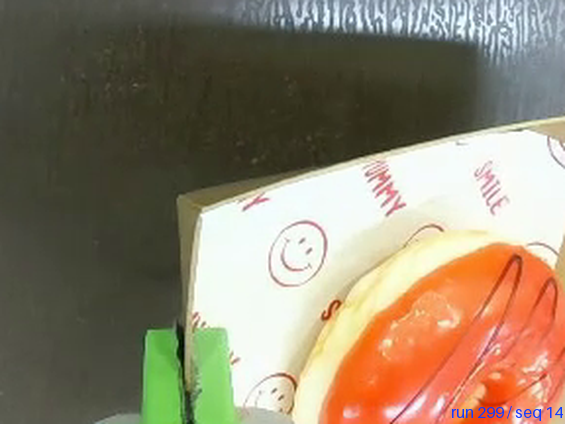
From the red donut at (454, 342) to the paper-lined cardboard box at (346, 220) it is 4 centimeters.
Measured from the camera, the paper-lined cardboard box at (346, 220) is 16 centimeters away.
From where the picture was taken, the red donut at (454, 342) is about 17 centimeters away.
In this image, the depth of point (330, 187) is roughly 16 centimeters.
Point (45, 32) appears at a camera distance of 21 centimeters.
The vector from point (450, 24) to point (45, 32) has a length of 13 centimeters.
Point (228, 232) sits 15 centimeters from the camera.
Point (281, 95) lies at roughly 23 centimeters from the camera.
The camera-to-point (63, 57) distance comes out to 21 centimeters.
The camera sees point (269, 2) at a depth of 22 centimeters.
